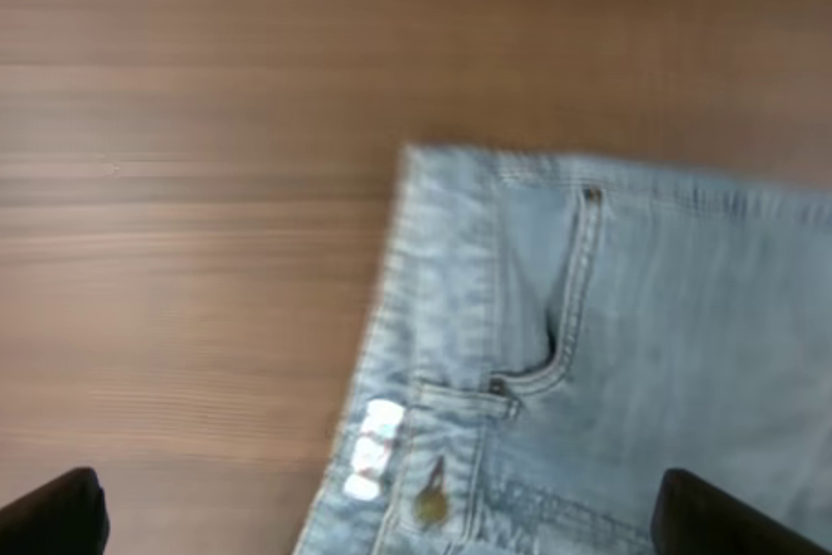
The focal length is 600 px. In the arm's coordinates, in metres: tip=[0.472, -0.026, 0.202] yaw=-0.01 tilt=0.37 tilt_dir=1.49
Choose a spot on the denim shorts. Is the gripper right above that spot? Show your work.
Denim shorts: pixel (647, 318)
Where the gripper would land: (370, 315)
Gap right in the picture ≈ 0.148 m
Gap up in the picture ≈ 0.000 m
Picture right, in the arm's axes = (cos(yaw), sin(yaw)) = (cos(-0.01), sin(-0.01)) = (1.000, -0.010)
Picture up, in the arm's axes = (-sin(yaw), cos(yaw)) = (0.010, 1.000)
Move = gap right × picture right + gap up × picture up = 0.148 × (1.000, -0.010) + 0.000 × (0.010, 1.000) = (0.148, -0.001) m
New position = tip + move = (0.472, -0.026) + (0.148, -0.001) = (0.620, -0.027) m
Length of the move = √(0.148² + (-0.001)²) = 0.148 m
Lined up (within 0.02 m)? 0.148 ≥ 0.02, so no
